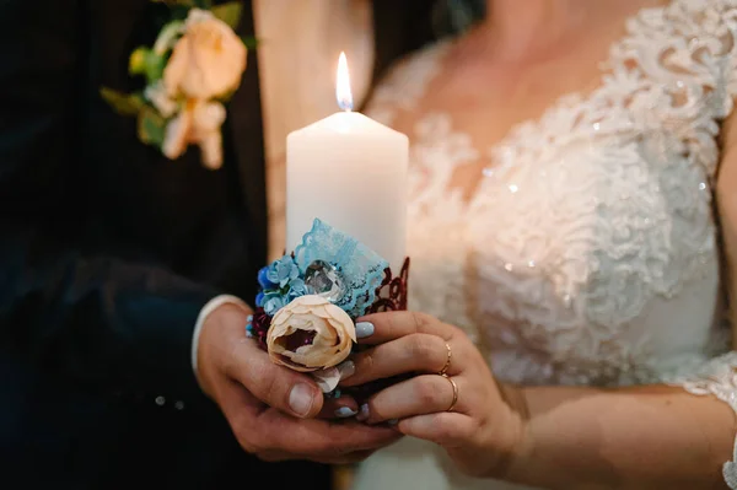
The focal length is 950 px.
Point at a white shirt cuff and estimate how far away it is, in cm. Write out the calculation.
Position in the image: (204, 317)
Endpoints: (192, 367), (229, 295)
Span in the image = sqrt((229 - 192)^2 + (367 - 295)^2) = 81 px
True span ≈ 5.7 cm
Depth = focal length * true span / span in the image = 950 * 5.7 / 81 = 66.9 cm
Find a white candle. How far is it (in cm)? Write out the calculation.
Position in the image: (348, 179)
Endpoints: (340, 57), (394, 270)
Span in the image = sqrt((394 - 340)^2 + (270 - 57)^2) = 220 px
True span ≈ 11.9 cm
Depth = focal length * true span / span in the image = 950 * 11.9 / 220 = 51.4 cm
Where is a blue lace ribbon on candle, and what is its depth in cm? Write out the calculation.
Position in the image: (345, 263)
Endpoints: (308, 231), (375, 296)
Span in the image = sqrt((375 - 308)^2 + (296 - 231)^2) = 93 px
True span ≈ 4.9 cm
Depth = focal length * true span / span in the image = 950 * 4.9 / 93 = 50.1 cm
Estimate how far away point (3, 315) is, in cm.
68.2
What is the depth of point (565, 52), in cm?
78.1
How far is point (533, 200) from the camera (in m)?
0.702
